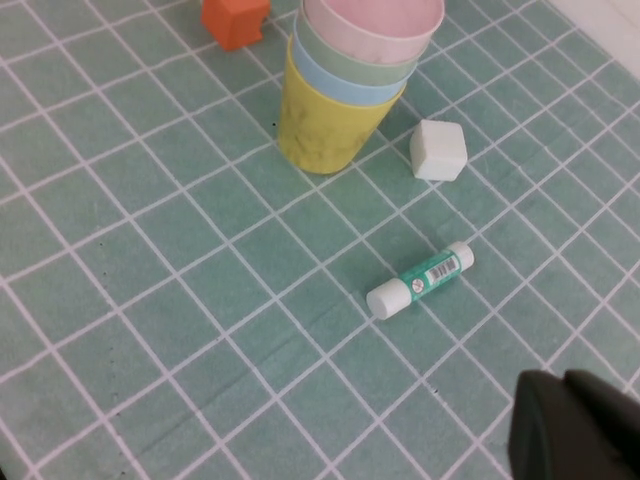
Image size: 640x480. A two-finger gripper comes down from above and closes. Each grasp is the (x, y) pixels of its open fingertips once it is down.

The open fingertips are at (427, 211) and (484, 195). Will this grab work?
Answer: No

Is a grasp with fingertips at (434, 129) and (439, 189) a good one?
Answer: Yes

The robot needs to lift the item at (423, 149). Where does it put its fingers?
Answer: [[414, 122], [456, 192]]

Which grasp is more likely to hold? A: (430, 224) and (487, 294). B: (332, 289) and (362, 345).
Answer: A

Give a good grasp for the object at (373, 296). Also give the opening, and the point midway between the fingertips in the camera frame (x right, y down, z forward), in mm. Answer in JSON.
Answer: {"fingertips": [[400, 259], [437, 308]], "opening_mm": 41, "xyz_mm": [72, 23, 409]}

